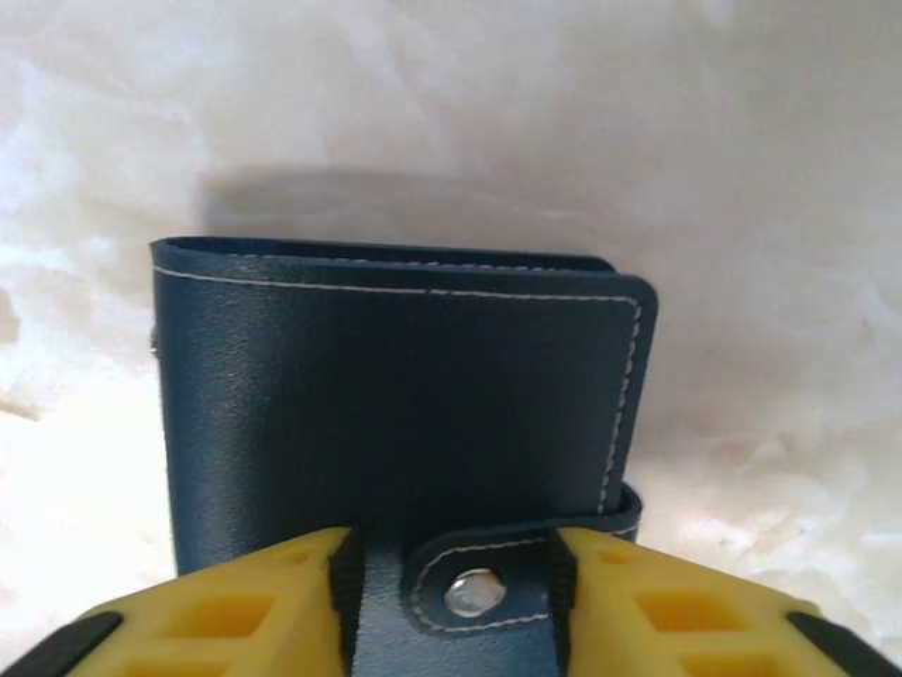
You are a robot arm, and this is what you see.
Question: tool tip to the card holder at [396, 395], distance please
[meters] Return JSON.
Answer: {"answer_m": 0.030}

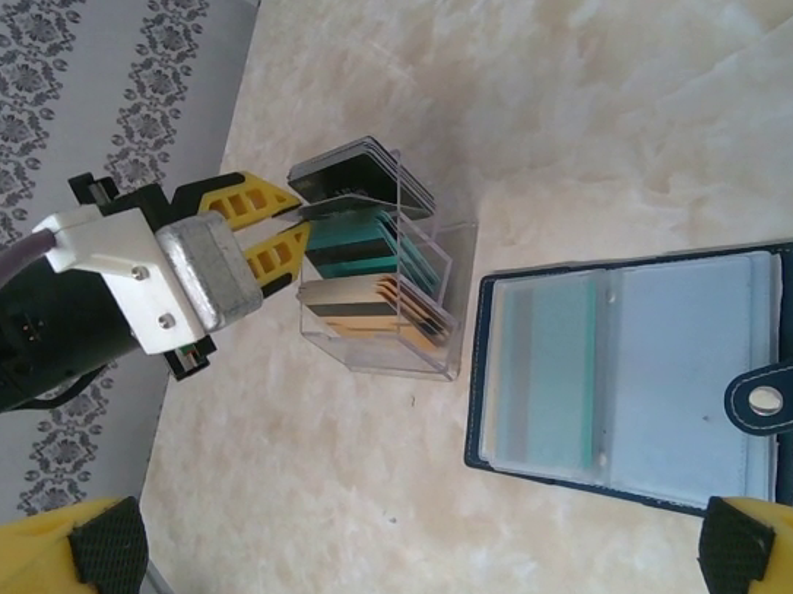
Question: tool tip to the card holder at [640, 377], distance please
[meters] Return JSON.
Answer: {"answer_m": 0.172}

